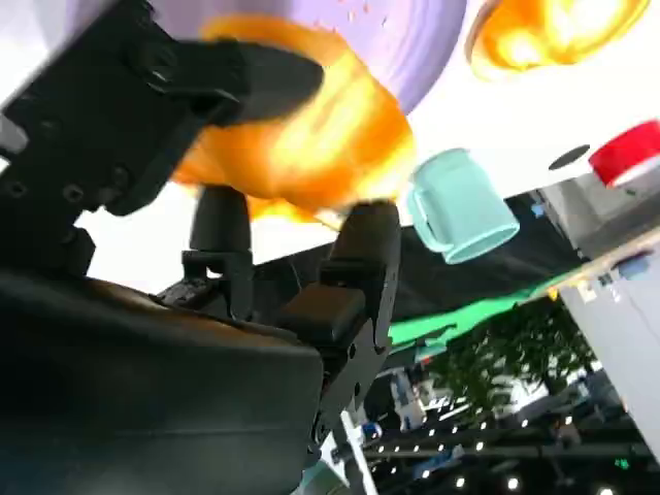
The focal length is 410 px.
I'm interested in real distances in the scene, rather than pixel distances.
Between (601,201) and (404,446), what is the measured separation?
12.341 ft

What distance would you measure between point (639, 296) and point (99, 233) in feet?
7.970

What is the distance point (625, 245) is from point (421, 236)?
1.693 m

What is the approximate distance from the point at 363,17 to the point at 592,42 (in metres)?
0.144

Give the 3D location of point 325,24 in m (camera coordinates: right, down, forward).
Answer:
(-0.003, -0.118, 0.208)

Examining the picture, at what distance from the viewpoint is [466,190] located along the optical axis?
0.387m

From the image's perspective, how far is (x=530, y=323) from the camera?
148.41 inches

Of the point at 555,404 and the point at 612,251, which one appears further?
the point at 555,404

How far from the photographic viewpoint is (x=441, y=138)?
37.5 cm

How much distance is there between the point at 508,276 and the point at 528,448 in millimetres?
4255

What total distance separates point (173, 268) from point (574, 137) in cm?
48.8

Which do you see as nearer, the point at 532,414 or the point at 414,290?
the point at 414,290

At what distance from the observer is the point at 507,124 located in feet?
1.295

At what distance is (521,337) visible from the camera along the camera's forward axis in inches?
149.11

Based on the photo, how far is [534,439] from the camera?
167.08 inches

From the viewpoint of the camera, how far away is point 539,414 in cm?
427.1

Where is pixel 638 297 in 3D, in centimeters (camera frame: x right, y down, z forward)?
(154.3, 23.0, 200.0)

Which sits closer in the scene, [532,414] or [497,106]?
[497,106]

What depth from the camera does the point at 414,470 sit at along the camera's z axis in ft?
14.914

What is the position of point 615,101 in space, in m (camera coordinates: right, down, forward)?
(0.311, -0.165, 0.437)

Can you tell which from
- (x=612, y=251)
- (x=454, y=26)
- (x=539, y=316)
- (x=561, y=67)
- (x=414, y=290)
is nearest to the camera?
(x=454, y=26)

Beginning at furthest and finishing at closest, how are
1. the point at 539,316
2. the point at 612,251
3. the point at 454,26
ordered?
1. the point at 539,316
2. the point at 612,251
3. the point at 454,26

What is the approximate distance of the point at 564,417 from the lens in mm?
4155
